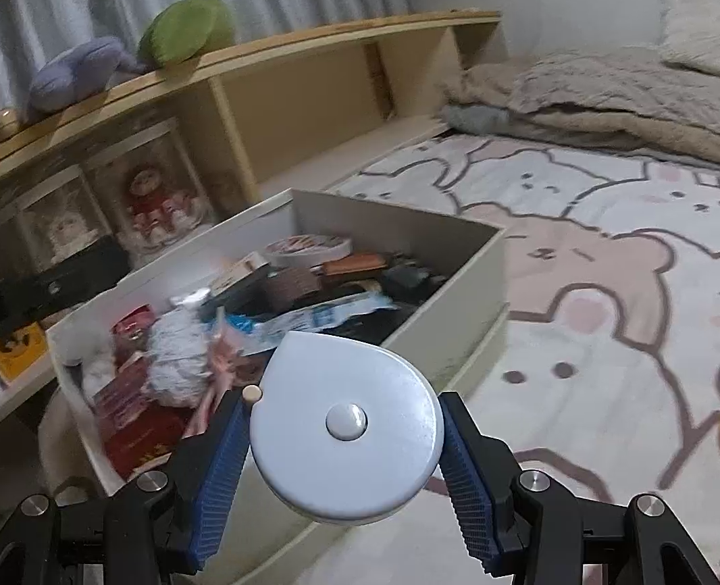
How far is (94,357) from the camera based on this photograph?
0.949 ft

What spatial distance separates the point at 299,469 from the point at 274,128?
3.055 ft

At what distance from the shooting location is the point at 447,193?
2.158ft

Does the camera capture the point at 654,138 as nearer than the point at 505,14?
Yes

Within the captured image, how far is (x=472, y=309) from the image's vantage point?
0.28 meters

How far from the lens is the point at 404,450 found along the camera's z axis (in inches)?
3.85

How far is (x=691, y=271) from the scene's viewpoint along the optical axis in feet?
1.21

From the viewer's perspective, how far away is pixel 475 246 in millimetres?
321

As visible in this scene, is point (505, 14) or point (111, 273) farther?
point (505, 14)

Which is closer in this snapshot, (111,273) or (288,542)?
(111,273)

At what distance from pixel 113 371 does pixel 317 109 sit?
34.28 inches

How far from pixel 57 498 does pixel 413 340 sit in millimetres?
364

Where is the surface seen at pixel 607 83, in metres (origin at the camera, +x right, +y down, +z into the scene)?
(0.510, -0.426, 0.665)

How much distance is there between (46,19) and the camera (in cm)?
50.6

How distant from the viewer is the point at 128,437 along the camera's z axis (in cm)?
21.8

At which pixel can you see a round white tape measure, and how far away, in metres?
(343,425), 0.101 metres

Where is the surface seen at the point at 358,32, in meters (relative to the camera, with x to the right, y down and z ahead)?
(0.003, -0.504, 0.695)

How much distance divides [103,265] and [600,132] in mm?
866
